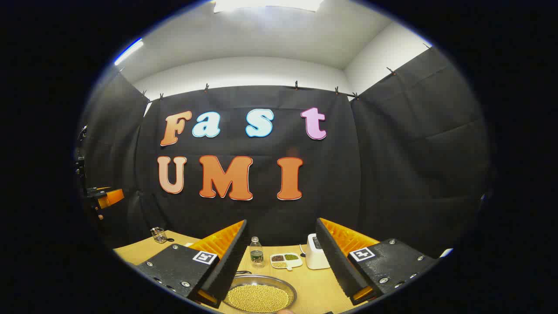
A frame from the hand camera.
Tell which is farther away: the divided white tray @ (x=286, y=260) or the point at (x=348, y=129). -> point at (x=348, y=129)
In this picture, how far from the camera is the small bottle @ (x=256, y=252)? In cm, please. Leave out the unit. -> 48
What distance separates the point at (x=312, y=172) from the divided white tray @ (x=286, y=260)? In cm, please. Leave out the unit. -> 66
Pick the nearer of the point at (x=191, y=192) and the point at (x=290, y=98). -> point at (x=191, y=192)
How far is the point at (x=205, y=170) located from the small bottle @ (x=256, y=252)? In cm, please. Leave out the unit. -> 66
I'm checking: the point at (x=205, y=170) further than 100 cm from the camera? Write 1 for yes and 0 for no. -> 0
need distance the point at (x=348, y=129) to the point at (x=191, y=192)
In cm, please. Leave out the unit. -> 133
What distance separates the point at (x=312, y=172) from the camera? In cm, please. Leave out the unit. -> 94
